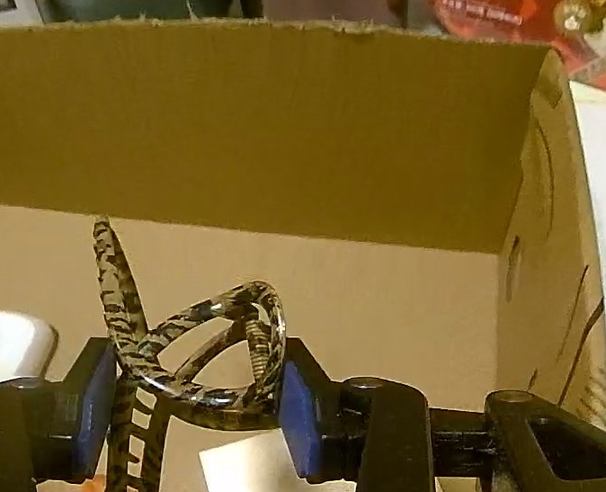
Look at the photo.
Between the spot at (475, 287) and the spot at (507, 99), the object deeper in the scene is the spot at (475, 287).
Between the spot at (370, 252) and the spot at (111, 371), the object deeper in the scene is the spot at (370, 252).
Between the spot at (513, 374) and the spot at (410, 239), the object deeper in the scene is the spot at (410, 239).
